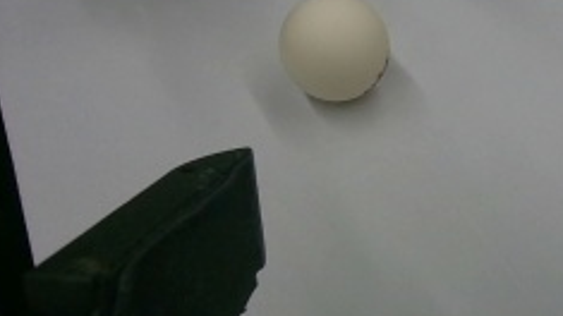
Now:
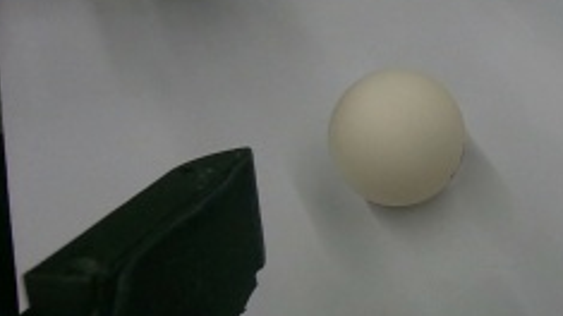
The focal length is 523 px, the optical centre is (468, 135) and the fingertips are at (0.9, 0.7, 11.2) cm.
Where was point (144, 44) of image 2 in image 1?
out of view
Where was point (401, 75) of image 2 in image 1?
out of view
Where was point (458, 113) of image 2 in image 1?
[384, 29]
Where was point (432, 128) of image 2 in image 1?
[362, 36]
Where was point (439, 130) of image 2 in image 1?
[368, 38]
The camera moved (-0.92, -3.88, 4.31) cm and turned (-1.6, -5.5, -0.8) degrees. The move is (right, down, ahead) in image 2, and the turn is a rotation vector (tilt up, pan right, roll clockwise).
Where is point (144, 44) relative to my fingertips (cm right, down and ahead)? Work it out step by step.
In image 1: out of view, so can't triangulate
Depth by eye ≈ 20.1 cm
Right of the camera ≈ -12.6 cm
Down from the camera ≈ -3.6 cm
From the fingertips = (right, down, depth) − fingertips = (-12.6, -3.6, 20.1) − (0.9, 0.7, 11.2) = (-13.5, -4.3, 8.9) cm
Would closing now pinch that exact spot? no
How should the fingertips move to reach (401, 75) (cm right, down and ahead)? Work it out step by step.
In image 1: out of view, so can't triangulate
Depth by eye ≈ 14.7 cm
Right of the camera = (x − centre x) × depth / focal length = (401 − 468) × 14.7 / 523 = -1.9 cm
Down from the camera = (y − centre y) × depth / focal length = (75 − 135) × 14.7 / 523 = -1.7 cm
From the fingertips = (right, down, depth) − fingertips = (-1.9, -1.7, 14.7) − (0.9, 0.7, 11.2) = (-2.8, -2.4, 3.5) cm
Would closing now pinch that exact spot? no
